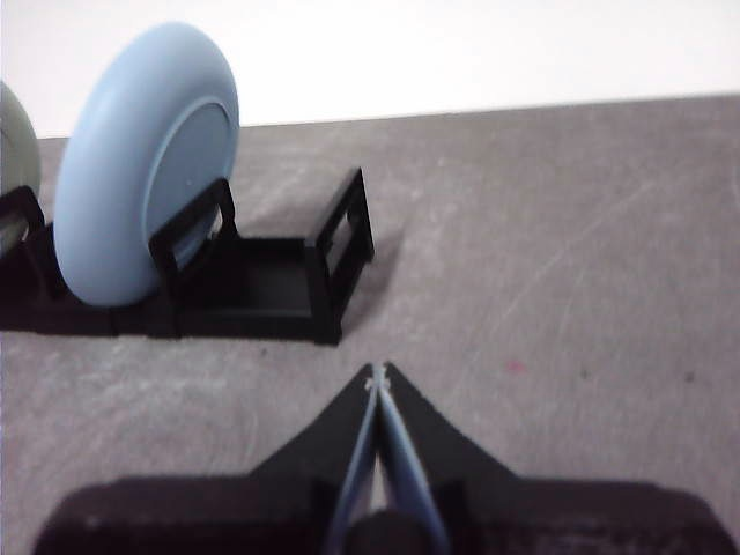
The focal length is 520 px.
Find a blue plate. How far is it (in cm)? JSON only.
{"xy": [155, 138], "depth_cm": 29.4}
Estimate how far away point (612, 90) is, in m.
0.701
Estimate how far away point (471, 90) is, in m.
0.736
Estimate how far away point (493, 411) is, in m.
0.278
